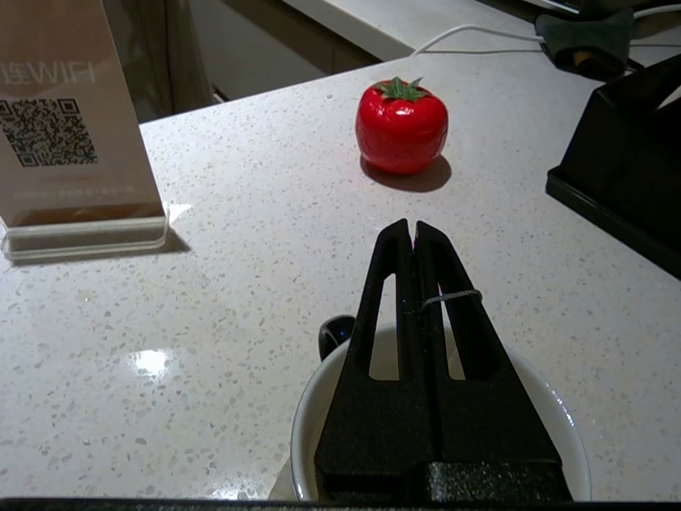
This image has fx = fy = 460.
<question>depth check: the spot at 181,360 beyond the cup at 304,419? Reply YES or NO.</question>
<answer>YES</answer>
